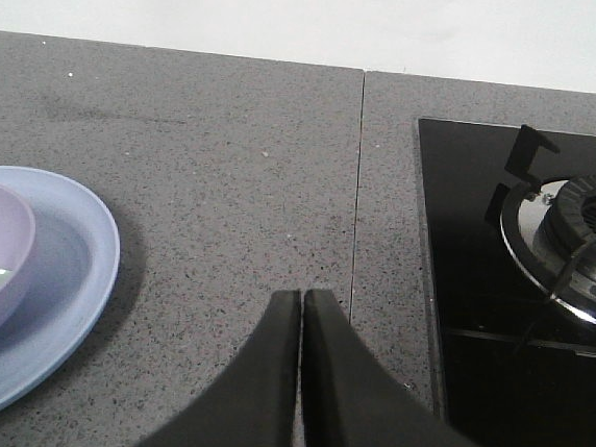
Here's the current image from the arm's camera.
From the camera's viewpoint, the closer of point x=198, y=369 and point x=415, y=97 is point x=198, y=369.
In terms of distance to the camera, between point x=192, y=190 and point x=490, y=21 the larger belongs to point x=490, y=21.
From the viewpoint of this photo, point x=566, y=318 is 368 mm away.
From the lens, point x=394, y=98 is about 579 mm away.
